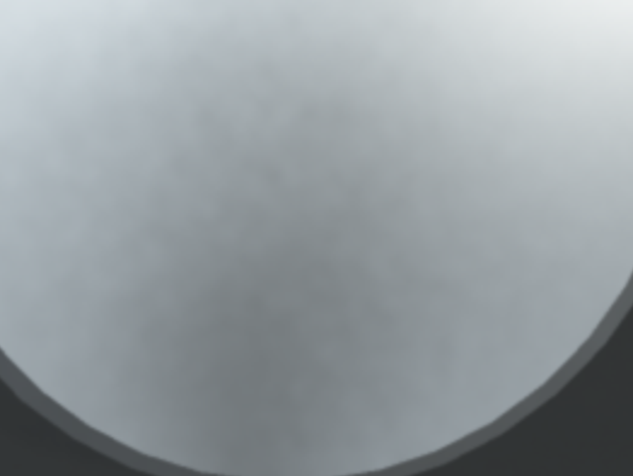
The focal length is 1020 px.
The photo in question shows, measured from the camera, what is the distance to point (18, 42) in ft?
0.33

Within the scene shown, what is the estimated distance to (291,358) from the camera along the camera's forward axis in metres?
0.11

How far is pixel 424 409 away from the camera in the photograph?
0.368 feet

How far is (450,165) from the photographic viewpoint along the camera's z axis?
0.11 metres

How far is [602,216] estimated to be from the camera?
0.11 meters

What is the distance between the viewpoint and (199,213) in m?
0.10
